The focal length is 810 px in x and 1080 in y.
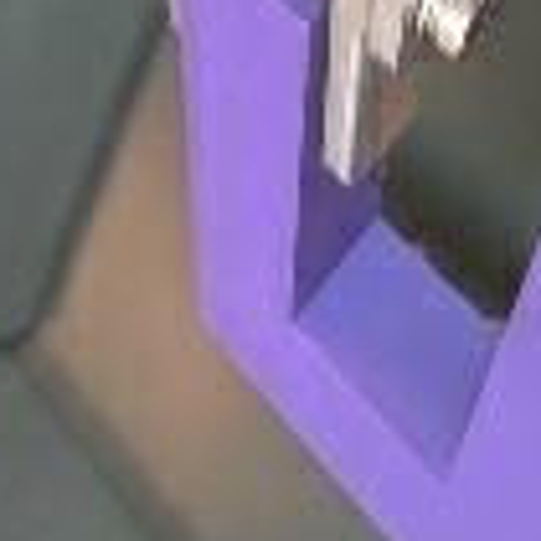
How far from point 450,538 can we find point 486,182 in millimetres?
276

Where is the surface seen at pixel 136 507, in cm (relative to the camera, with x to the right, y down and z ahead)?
(-8.9, 11.7, 53.3)

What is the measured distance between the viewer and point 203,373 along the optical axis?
508 millimetres

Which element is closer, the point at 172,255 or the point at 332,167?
the point at 332,167

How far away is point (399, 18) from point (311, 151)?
3.5 cm

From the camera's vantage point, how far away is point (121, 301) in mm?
534

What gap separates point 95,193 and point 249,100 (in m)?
0.410

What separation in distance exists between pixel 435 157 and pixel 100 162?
0.226 metres

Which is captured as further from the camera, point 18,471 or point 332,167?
point 18,471

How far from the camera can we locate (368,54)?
121mm

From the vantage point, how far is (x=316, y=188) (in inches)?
5.98

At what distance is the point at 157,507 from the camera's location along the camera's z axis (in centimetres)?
53.2

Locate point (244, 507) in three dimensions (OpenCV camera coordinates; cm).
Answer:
(-1.6, 10.9, 50.1)

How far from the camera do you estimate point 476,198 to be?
16.67 inches

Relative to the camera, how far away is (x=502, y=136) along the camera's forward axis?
1.362 feet

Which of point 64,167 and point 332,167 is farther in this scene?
point 64,167

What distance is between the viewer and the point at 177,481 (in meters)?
0.522

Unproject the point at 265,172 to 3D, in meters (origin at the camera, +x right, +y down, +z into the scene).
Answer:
(-0.001, -0.014, 0.150)

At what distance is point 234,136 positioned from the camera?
0.151 m

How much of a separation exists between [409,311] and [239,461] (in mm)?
338

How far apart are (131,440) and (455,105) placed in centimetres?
26.8
